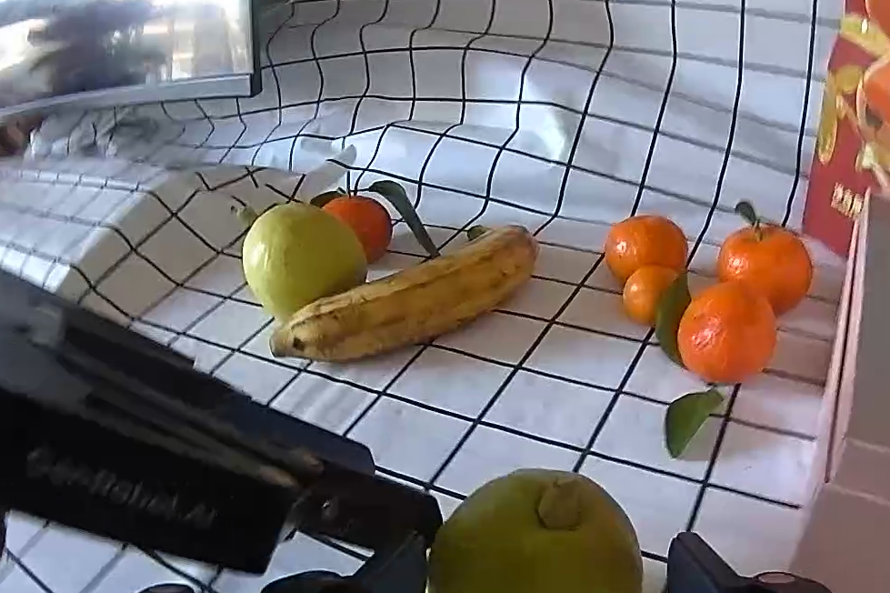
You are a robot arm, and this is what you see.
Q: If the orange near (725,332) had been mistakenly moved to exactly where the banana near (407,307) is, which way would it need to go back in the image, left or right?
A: right
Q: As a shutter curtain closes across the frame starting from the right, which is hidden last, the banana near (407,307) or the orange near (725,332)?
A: the banana
